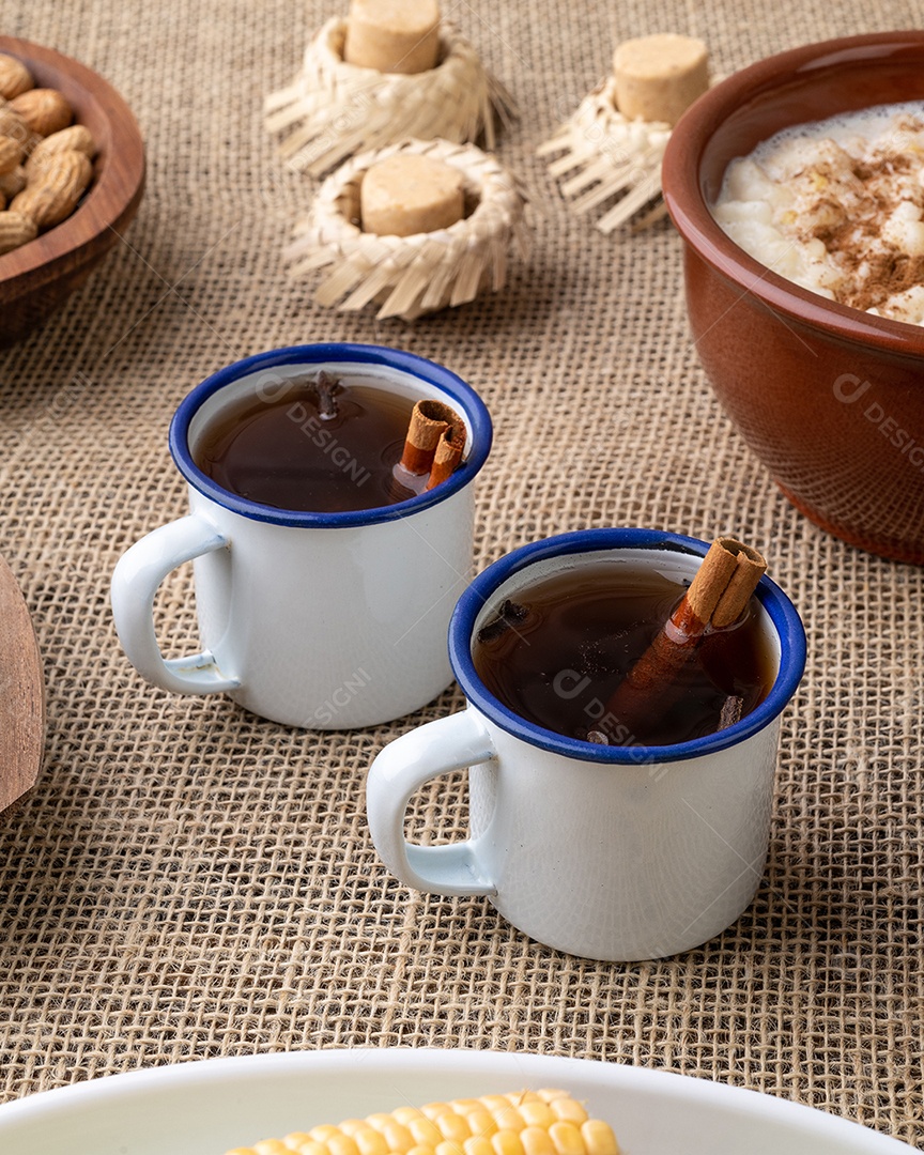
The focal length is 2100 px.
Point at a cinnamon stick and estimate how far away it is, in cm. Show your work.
Position in the image: (691, 625)
Endpoints: (617, 720), (751, 549)
Size in the image = √((751 - 617)² + (720 - 549)²) = 217 px
Physical size ≈ 4.8 cm
Distance from the camera = focal length × physical size / size in the image = 2100 × 4.8 / 217 = 46.5 cm
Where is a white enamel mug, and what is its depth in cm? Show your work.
Position in the image: (588, 796)
Endpoints: (370, 820), (775, 761)
Size in the image = √((775 - 370)² + (820 - 761)²) = 409 px
Physical size ≈ 8.9 cm
Distance from the camera = focal length × physical size / size in the image = 2100 × 8.9 / 409 = 45.7 cm
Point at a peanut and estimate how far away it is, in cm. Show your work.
Position in the image: (56, 189)
Endpoints: (28, 216), (88, 157)
Size in the image = √((88 - 28)² + (216 - 157)²) = 84 px
Physical size ≈ 2.6 cm
Distance from the camera = focal length × physical size / size in the image = 2100 × 2.6 / 84 = 65.0 cm
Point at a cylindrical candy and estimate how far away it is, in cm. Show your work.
Position in the image: (410, 197)
Endpoints: (359, 202), (462, 189)
Size in the image = √((462 - 359)² + (202 - 189)²) = 104 px
Physical size ≈ 3.3 cm
Distance from the camera = focal length × physical size / size in the image = 2100 × 3.3 / 104 = 66.6 cm
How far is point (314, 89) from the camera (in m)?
0.752
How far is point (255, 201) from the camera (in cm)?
74.7
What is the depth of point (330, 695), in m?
0.527
